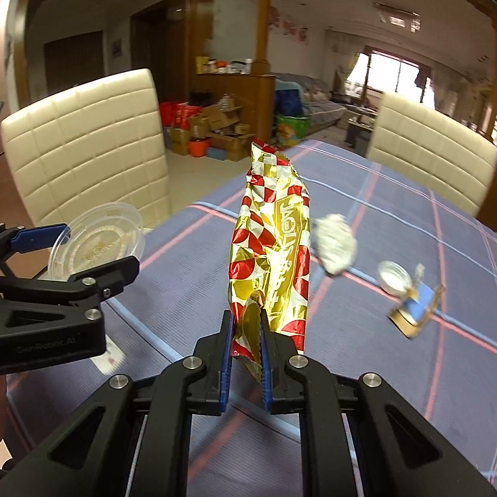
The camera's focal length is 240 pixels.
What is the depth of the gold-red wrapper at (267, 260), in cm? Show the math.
True size ≈ 5.0 cm
Edge pixels: (229, 259), (309, 262)
Size in the image = √((309 - 229)² + (262 - 259)²) = 80 px
Distance from the camera = focal length · true size / size in the image = 240 · 5.0 / 80 = 15.0 cm
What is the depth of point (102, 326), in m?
0.081
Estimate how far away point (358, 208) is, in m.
0.326
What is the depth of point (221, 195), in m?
0.327
